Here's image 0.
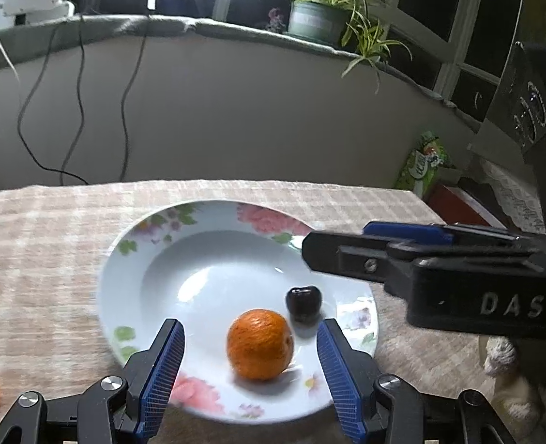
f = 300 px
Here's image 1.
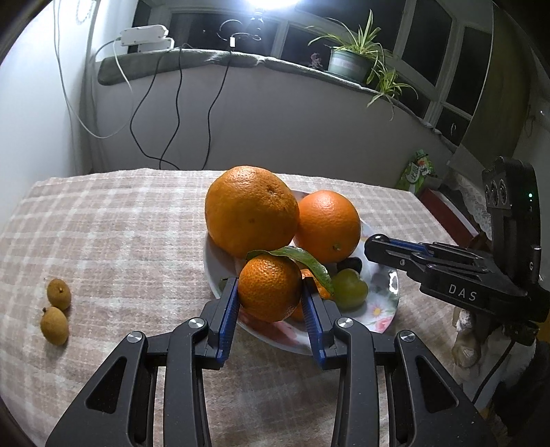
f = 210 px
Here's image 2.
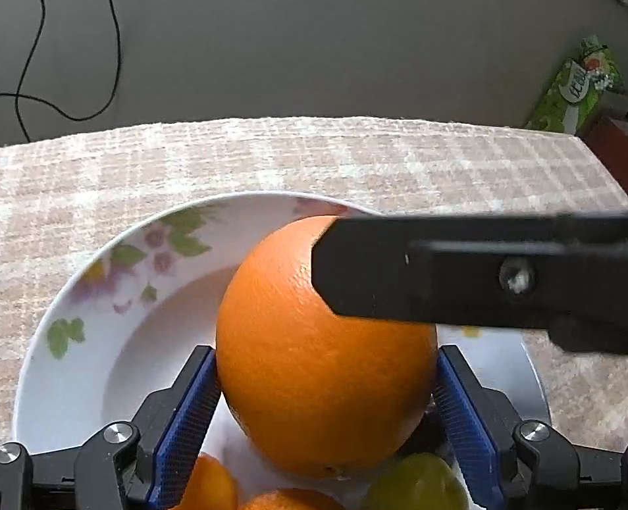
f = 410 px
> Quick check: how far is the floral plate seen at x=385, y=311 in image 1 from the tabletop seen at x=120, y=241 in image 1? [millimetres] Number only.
250
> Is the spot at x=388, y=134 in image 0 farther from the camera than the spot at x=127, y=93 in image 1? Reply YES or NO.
YES
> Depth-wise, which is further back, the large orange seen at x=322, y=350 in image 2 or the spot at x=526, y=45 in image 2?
spot at x=526, y=45 in image 2
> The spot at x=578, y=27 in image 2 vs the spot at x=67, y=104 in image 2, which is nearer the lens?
spot at x=67, y=104 in image 2
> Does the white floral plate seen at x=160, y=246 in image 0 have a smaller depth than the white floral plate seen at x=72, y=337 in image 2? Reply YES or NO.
NO
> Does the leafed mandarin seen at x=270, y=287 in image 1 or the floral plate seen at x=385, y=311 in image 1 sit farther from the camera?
floral plate
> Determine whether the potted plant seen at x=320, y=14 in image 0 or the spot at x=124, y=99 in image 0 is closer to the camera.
spot at x=124, y=99 in image 0
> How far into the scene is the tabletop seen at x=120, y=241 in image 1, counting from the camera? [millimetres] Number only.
171
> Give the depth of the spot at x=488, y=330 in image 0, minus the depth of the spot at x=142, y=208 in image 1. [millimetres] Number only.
-144
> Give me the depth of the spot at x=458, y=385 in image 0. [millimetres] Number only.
176
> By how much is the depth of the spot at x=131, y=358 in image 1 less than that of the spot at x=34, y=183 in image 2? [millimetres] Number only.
122
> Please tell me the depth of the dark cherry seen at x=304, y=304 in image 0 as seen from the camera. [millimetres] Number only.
188
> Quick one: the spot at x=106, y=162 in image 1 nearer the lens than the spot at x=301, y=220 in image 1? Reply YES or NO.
NO
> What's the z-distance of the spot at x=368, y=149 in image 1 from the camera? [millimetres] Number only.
664
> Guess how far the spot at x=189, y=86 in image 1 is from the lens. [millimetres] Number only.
390
